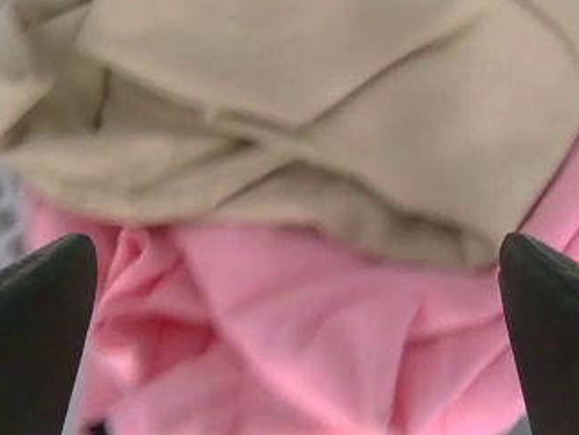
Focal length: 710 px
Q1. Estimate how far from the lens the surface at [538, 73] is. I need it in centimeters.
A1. About 21.1 centimeters.

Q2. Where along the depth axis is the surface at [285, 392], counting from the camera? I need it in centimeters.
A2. About 19.4 centimeters.

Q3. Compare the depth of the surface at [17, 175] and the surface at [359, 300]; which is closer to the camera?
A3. The surface at [359, 300].

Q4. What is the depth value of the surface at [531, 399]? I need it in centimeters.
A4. About 13.2 centimeters.

